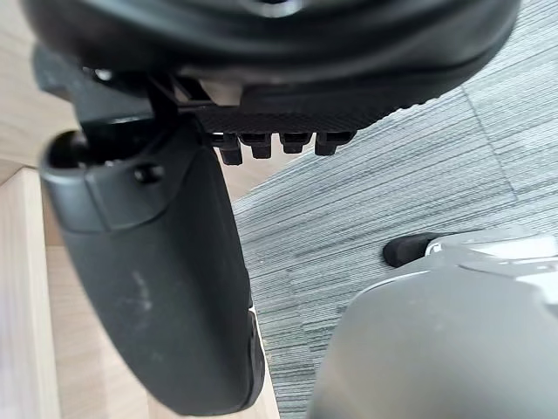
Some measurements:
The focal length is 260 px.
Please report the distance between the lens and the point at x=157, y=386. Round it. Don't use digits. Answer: eight centimetres
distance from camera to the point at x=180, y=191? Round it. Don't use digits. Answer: six centimetres
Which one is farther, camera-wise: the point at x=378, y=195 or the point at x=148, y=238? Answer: the point at x=378, y=195
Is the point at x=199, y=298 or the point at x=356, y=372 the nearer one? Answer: the point at x=199, y=298
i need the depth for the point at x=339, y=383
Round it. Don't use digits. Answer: eleven centimetres
